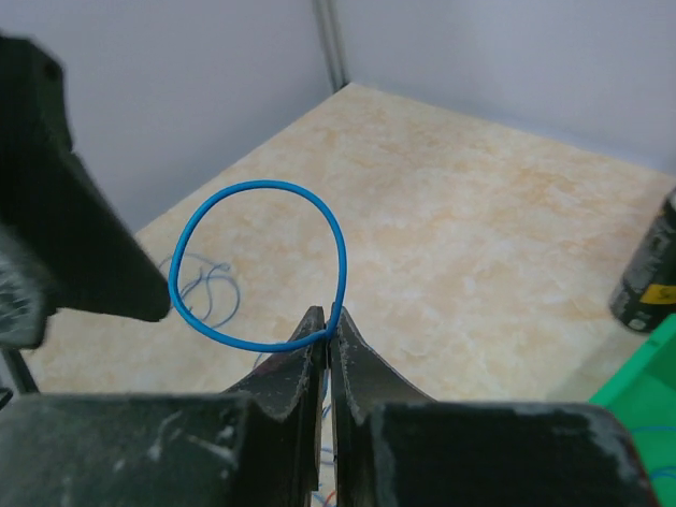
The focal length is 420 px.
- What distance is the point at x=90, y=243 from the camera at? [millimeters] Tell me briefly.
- The depth of the point at x=90, y=243 is 150 millimeters.
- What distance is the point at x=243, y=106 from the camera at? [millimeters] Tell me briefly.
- The distance from the camera to the point at x=243, y=106 is 750 millimeters.
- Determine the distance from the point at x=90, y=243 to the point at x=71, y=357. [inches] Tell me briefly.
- Going straight from the point at x=90, y=243 to the point at x=71, y=357 covers 17.9 inches.
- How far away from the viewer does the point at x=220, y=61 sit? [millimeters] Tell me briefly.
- The depth of the point at x=220, y=61 is 684 millimeters.
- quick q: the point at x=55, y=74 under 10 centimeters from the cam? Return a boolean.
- False
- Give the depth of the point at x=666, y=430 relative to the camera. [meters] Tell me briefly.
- From where the picture was taken, the point at x=666, y=430 is about 0.337 meters away.
